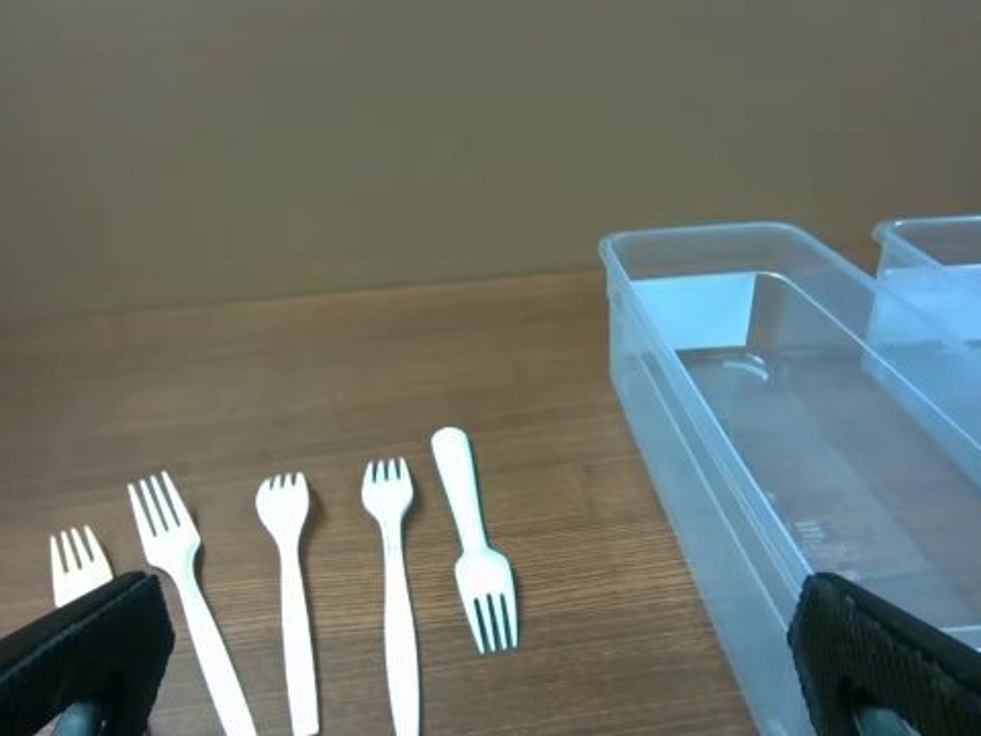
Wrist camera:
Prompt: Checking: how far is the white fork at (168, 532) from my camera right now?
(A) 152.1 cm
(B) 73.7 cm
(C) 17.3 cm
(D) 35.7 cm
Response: D

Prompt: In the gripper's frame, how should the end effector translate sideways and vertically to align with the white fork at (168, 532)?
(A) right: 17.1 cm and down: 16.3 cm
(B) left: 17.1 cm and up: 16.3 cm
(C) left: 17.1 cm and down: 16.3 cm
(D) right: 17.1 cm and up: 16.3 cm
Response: C

